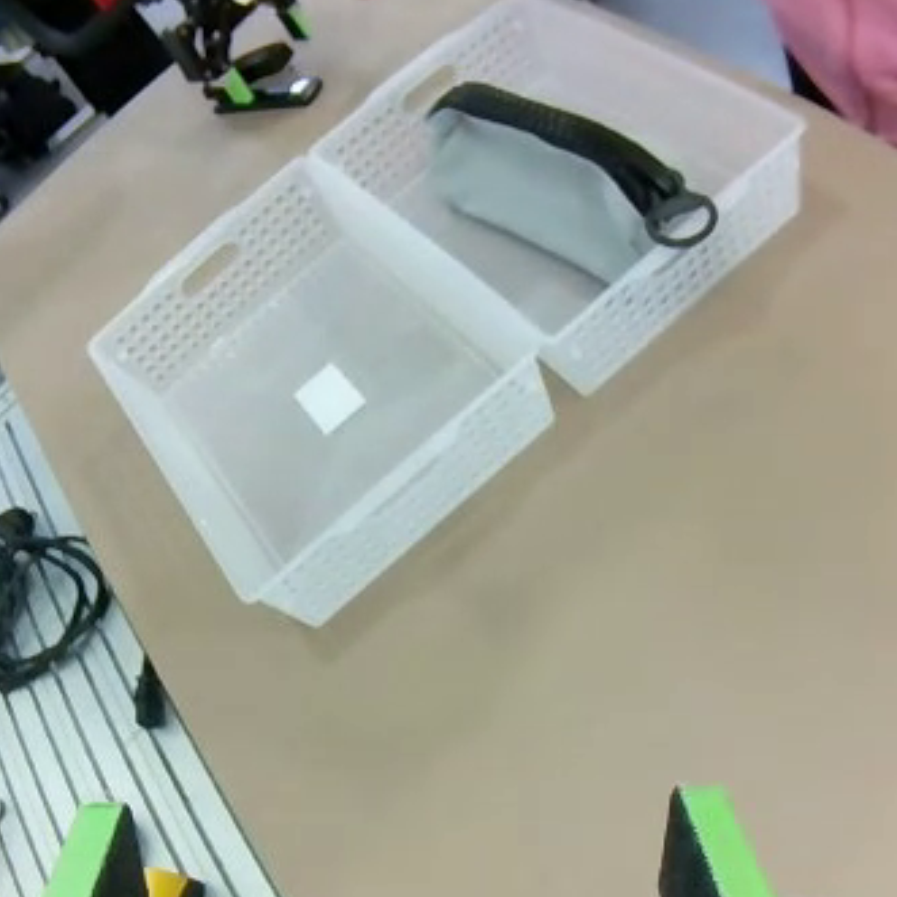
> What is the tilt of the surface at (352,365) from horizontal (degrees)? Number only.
1
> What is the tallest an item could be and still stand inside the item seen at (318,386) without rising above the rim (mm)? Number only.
71
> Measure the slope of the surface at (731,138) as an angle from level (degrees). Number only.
77
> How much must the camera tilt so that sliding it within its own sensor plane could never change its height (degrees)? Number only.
38
